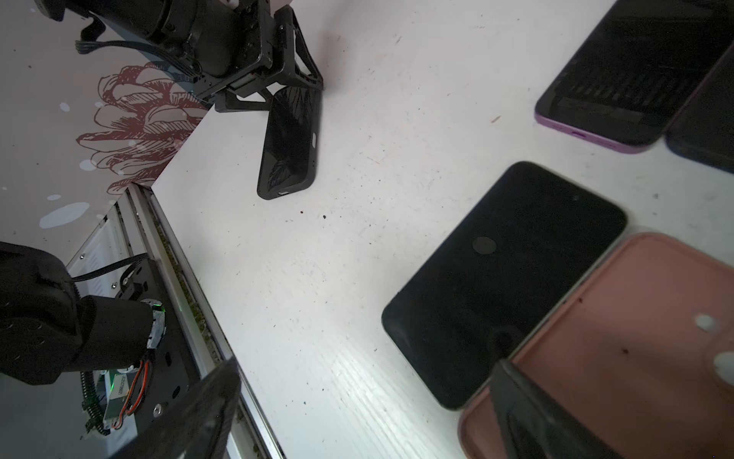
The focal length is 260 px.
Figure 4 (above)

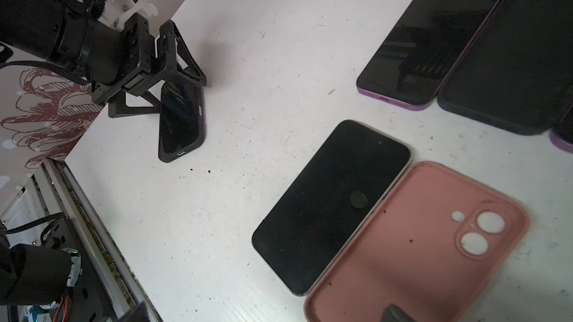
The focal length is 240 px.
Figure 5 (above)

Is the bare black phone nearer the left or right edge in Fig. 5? Left
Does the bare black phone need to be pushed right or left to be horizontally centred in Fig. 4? Left
